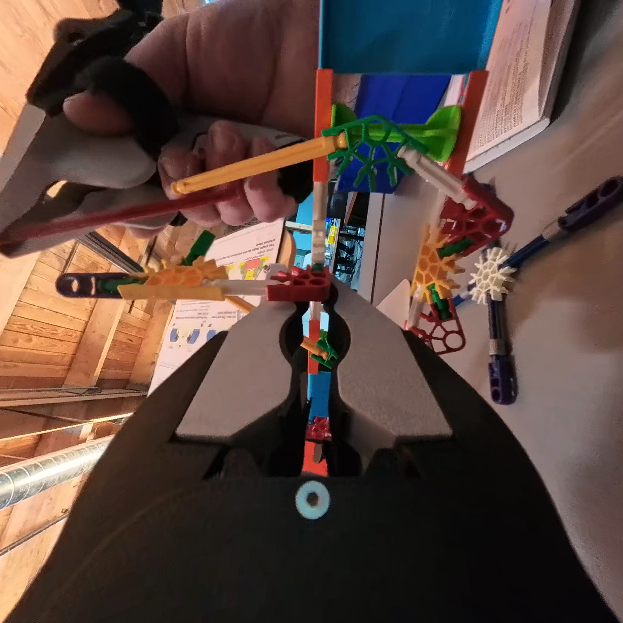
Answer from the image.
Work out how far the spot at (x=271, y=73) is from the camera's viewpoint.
The depth is 14.8 centimeters.

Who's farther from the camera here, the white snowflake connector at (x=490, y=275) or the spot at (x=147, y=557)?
I'd go with the white snowflake connector at (x=490, y=275).

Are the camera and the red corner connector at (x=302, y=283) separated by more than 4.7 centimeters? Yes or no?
yes

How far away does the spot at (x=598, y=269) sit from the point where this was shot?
11.7 centimeters, roughly.

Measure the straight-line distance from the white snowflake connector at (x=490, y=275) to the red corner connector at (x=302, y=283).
~13.7 centimeters

